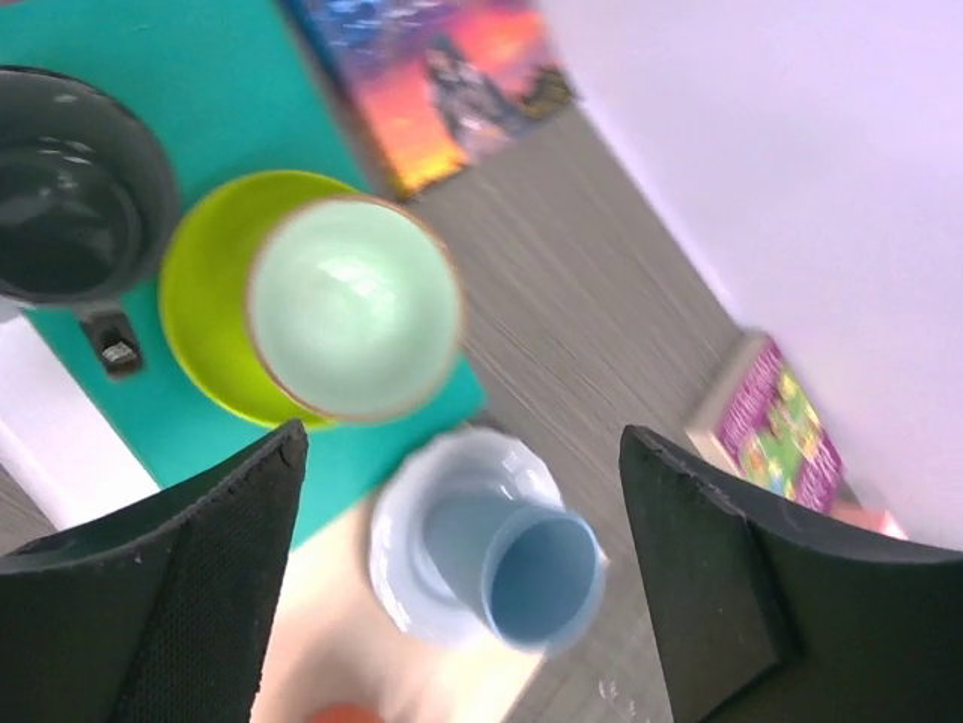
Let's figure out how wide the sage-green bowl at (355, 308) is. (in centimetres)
About 11.3 centimetres

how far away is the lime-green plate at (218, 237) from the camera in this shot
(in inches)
About 12.8 inches

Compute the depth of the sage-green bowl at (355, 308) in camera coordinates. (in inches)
About 13.8 inches

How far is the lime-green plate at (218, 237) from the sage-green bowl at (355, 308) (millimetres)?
About 84 millimetres

